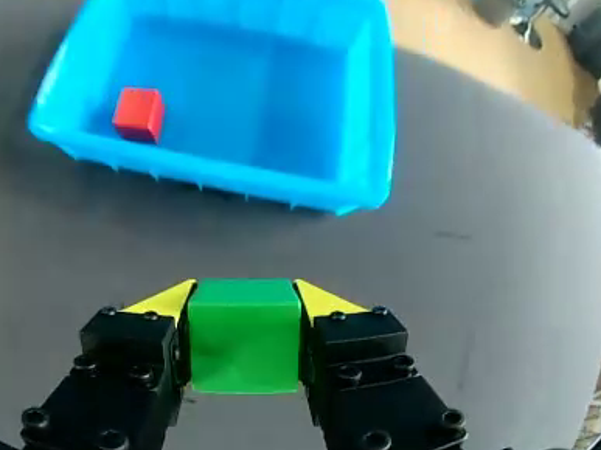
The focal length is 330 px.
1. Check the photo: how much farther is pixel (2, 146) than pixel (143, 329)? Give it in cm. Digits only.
12.2
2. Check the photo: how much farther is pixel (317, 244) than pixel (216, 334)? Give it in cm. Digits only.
15.7
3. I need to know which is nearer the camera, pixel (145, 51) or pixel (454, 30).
pixel (145, 51)
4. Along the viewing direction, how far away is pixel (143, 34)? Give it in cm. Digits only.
23.2
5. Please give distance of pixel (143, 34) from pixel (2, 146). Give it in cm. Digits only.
17.0
